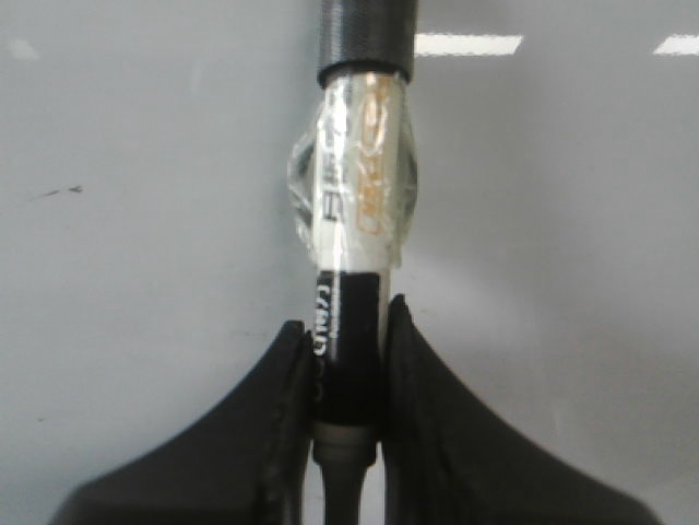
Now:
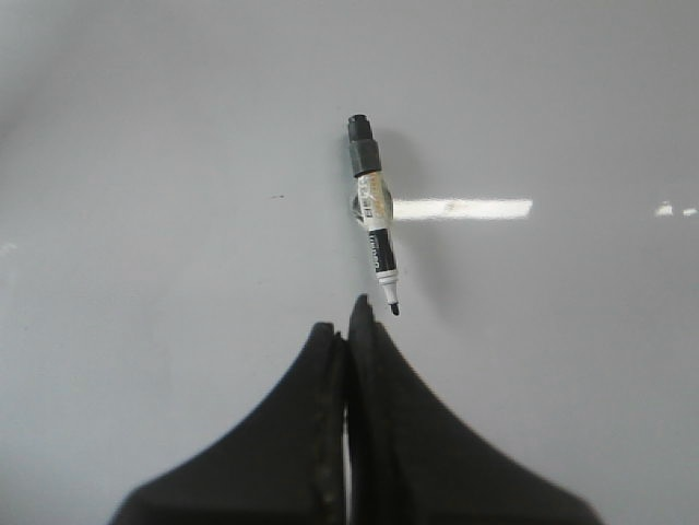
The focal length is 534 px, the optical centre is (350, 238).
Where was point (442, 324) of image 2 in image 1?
hidden
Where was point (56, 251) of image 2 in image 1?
out of view
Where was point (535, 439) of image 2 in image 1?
out of view
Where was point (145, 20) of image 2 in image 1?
out of view
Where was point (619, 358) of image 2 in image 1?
out of view
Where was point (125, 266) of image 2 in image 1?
out of view
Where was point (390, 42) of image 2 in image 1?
out of view
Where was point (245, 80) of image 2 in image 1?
out of view
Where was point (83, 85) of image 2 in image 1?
out of view
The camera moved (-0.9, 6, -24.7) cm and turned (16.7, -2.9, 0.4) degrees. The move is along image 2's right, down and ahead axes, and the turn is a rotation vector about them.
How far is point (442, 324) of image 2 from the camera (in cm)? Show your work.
Match in image 1: hidden, so can't triangulate
Estimated depth ≈ 38.6 cm
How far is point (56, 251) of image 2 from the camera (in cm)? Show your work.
Match in image 1: out of view, so can't triangulate
Estimated depth ≈ 37.4 cm
